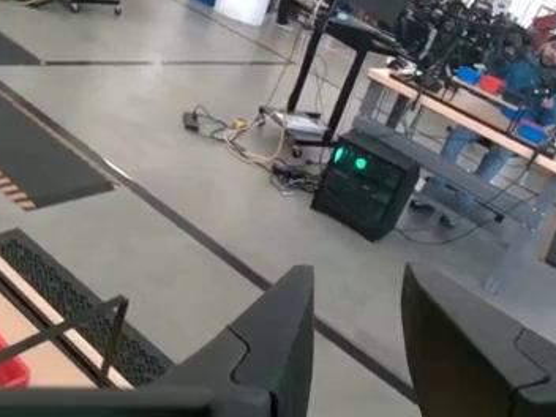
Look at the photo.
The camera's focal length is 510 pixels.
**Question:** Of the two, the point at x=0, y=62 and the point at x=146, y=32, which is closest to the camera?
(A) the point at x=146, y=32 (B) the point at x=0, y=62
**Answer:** B

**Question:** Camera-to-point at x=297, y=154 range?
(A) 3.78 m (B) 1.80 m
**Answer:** A

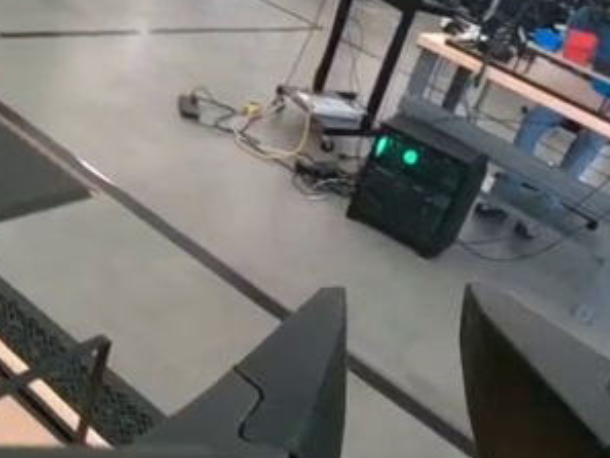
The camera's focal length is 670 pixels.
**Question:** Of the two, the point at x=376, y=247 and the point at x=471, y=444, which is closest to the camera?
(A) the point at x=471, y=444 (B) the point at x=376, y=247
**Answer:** A

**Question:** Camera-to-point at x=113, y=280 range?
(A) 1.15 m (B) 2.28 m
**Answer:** B

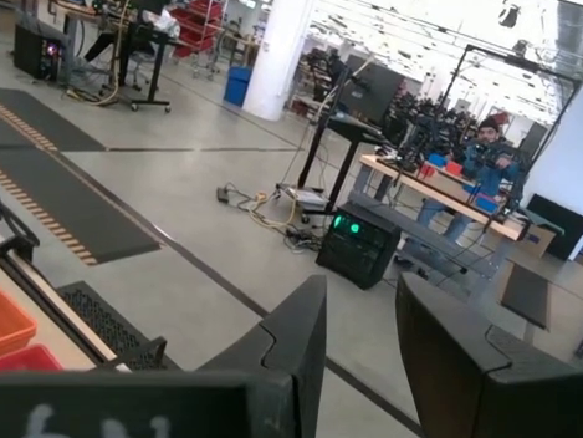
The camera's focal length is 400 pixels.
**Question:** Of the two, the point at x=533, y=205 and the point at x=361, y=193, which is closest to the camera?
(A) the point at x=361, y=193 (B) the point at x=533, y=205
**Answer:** A

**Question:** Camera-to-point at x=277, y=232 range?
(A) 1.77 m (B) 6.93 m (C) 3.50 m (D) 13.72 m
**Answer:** C

